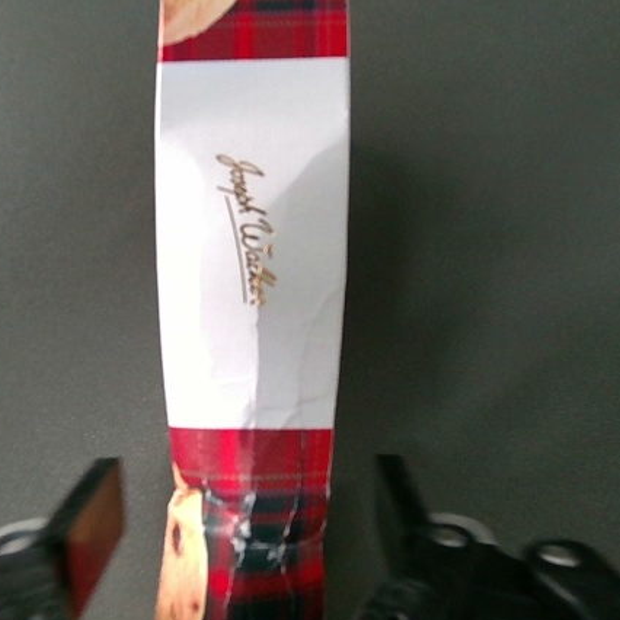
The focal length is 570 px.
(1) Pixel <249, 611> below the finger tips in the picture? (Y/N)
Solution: Y
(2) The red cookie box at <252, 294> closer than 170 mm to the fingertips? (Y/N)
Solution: Y
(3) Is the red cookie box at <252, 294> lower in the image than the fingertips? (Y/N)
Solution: N
